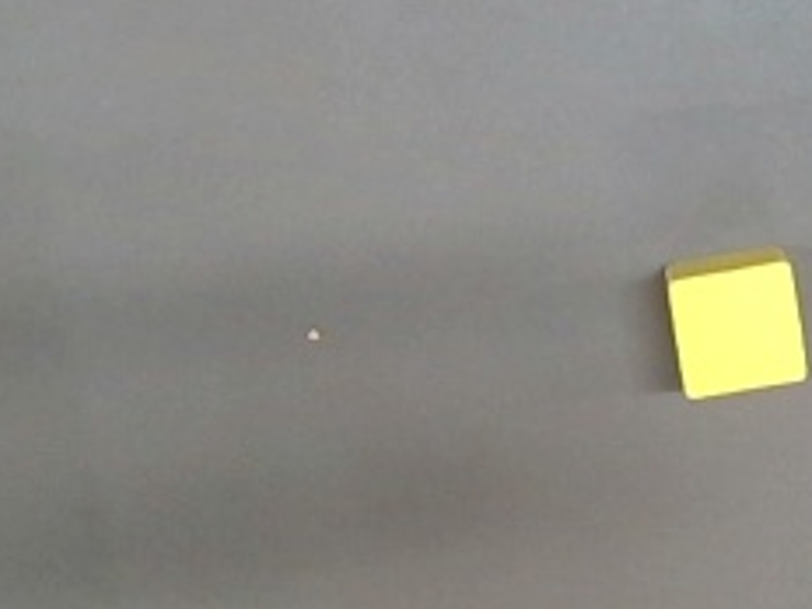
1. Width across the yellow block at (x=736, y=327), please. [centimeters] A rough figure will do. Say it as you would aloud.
Five centimetres
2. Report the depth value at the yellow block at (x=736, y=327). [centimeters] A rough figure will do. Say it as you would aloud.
Fifty-four centimetres
